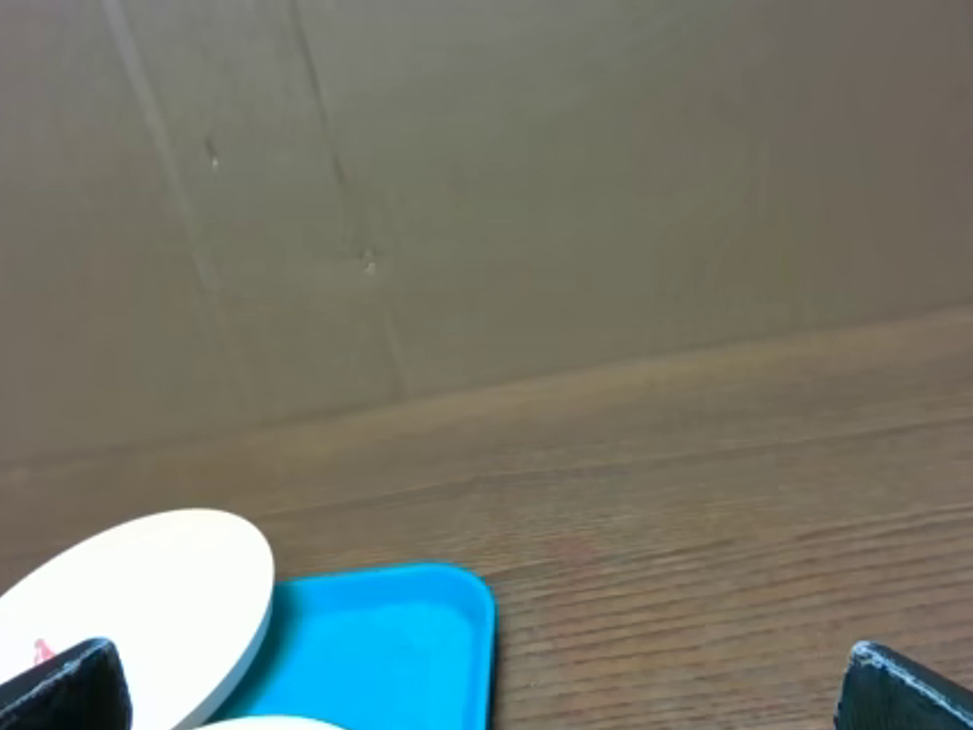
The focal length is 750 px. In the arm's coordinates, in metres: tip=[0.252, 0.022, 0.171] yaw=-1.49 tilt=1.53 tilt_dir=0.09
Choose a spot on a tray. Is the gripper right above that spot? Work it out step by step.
Tray: at (383, 653)
Spot straight below the gripper: below the picture
Error right in the picture ≈ -0.091 m
Error up in the picture ≈ 0.203 m
Picture right, in the arm's axes = (cos(yaw), sin(yaw)) = (cos(-1.49), sin(-1.49)) = (0.081, -0.997)
Picture up, in the arm's axes = (-sin(yaw), cos(yaw)) = (0.997, 0.081)
Move = error right × picture right + error up × picture up = -0.091 × (0.081, -0.997) + 0.203 × (0.997, 0.081) = (0.195, 0.107) m
Target = tip + move = (0.252, 0.022) + (0.195, 0.107) = (0.447, 0.129) m
Distance to move = √(0.195² + 0.107²) = 0.222 m
Lined up (within 0.02 m)? 0.222 ≥ 0.02, so no
